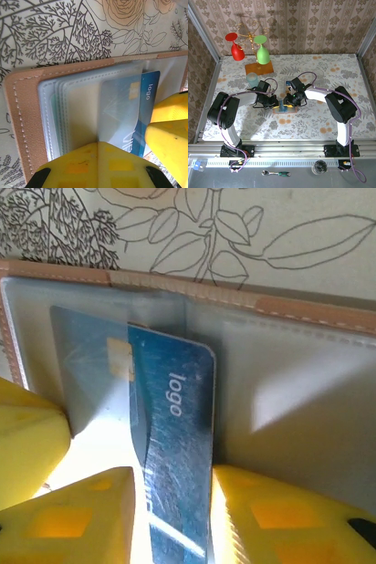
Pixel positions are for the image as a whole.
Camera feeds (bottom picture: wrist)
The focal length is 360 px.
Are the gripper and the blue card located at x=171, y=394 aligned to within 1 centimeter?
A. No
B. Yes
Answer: A
